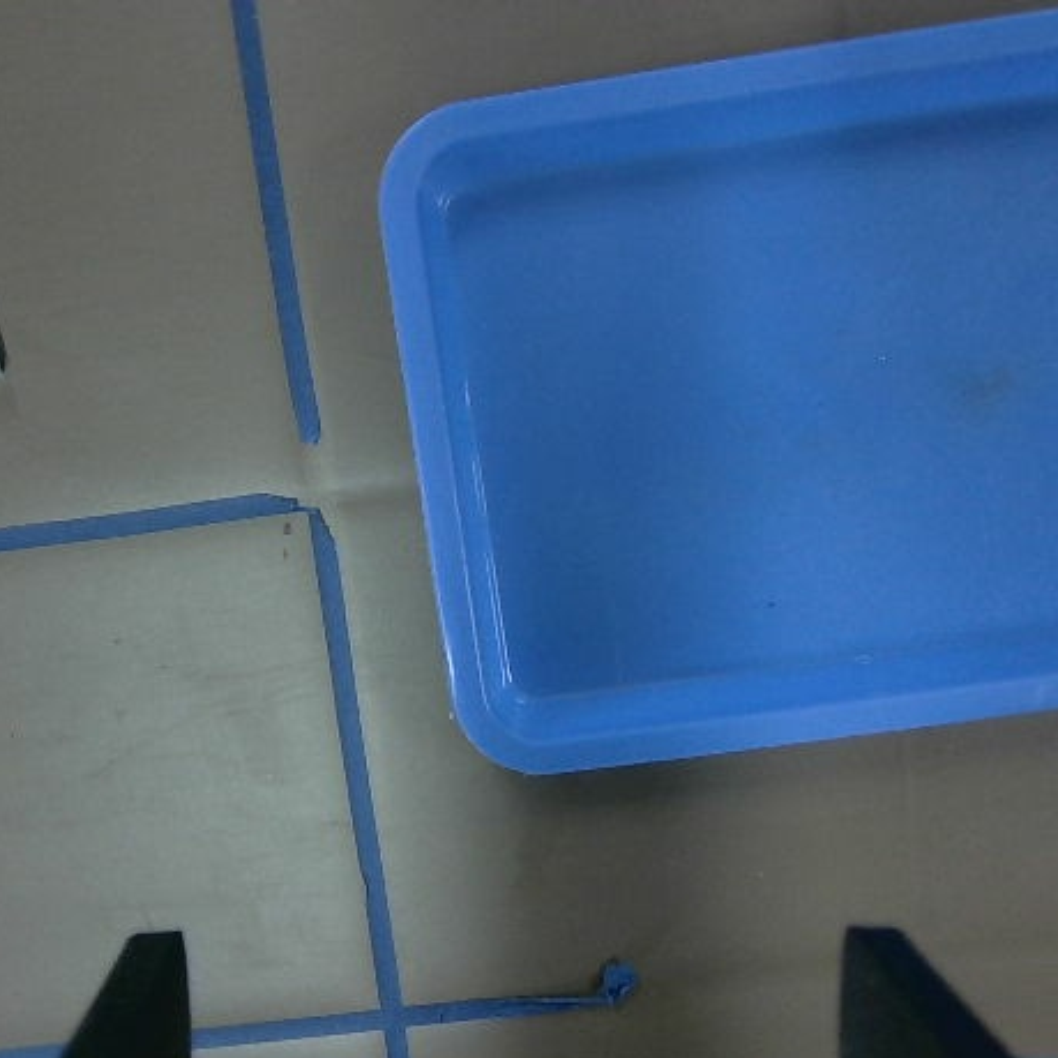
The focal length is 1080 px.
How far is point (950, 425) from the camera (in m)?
0.436
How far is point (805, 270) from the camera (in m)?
0.427
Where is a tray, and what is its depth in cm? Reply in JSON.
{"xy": [782, 339], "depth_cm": 43.3}
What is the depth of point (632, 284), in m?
0.431
